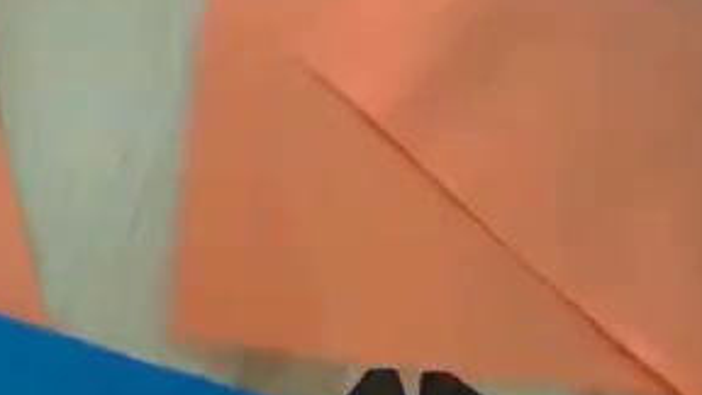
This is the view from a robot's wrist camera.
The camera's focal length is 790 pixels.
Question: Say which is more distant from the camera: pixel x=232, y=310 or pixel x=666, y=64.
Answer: Of the pair pixel x=232, y=310 and pixel x=666, y=64, the one farther out is pixel x=666, y=64.

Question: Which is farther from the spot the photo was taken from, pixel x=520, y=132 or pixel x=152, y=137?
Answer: Comparing pixel x=152, y=137 and pixel x=520, y=132, the more distant object is pixel x=520, y=132.

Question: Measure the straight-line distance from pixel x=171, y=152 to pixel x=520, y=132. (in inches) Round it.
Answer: Straight-line distance, pixel x=171, y=152 to pixel x=520, y=132: 5 inches.

